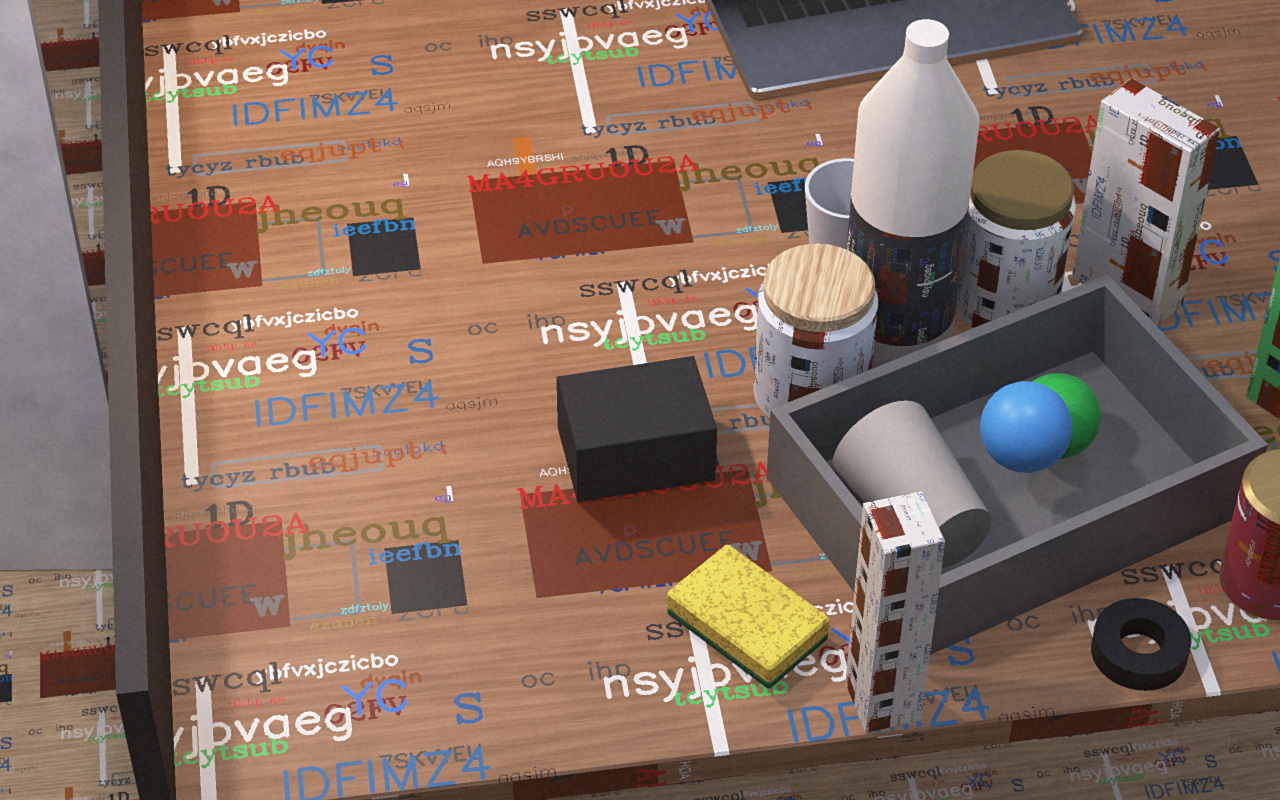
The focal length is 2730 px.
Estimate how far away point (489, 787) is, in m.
1.868
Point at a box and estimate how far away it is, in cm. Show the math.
Position in the image: (636, 428)
Endpoints: (561, 440), (712, 416)
Size in the image = √((712 − 561)² + (440 − 416)²) = 153 px
Physical size ≈ 11.4 cm
Depth = focal length × physical size / size in the image = 2730 × 11.4 / 153 = 203.4 cm
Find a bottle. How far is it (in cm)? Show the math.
Position in the image: (914, 192)
Endpoints: (852, 190), (969, 200)
Size in the image = √((969 − 852)² + (200 − 190)²) = 117 px
Physical size ≈ 8.6 cm
Depth = focal length × physical size / size in the image = 2730 × 8.6 / 117 = 200.7 cm
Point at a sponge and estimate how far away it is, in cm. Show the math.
Position in the image: (748, 616)
Endpoints: (691, 573), (804, 657)
Size in the image = √((804 − 691)² + (657 − 573)²) = 141 px
Physical size ≈ 10.3 cm
Depth = focal length × physical size / size in the image = 2730 × 10.3 / 141 = 199.4 cm
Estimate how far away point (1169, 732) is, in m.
2.826
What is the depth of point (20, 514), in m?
2.895
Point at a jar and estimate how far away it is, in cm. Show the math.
Position in the image: (1014, 235)
Endpoints: (1008, 313), (1029, 151)
Size in the image = √((1029 − 1008)² + (313 − 151)²) = 163 px
Physical size ≈ 12.7 cm
Depth = focal length × physical size / size in the image = 2730 × 12.7 / 163 = 212.7 cm
